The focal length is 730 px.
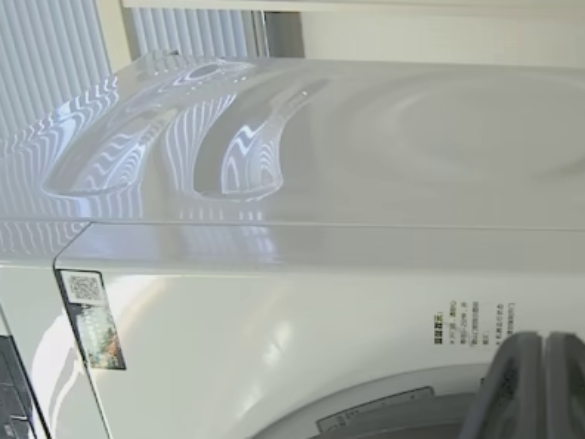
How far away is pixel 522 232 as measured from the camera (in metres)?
0.39

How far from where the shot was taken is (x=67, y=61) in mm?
1250

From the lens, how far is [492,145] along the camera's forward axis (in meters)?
0.49

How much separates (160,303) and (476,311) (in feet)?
0.54

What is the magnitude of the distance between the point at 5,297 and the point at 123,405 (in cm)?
8.5

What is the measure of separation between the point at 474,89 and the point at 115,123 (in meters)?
0.28

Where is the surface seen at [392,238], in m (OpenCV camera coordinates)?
(0.054, 0.011, 0.400)

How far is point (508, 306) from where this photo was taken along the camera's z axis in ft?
1.19

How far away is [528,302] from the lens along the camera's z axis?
0.36 metres

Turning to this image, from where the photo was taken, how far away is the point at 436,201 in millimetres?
429

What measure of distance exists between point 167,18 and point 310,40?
0.684 ft

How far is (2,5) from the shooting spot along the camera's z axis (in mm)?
1238

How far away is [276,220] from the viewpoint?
433 millimetres

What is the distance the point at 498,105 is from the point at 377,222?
201 millimetres

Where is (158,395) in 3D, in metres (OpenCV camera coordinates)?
(-0.071, 0.099, 0.444)

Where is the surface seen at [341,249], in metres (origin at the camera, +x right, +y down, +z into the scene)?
(0.027, 0.016, 0.396)

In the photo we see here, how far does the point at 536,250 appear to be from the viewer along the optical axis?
1.210ft

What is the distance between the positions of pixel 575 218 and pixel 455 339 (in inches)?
3.92
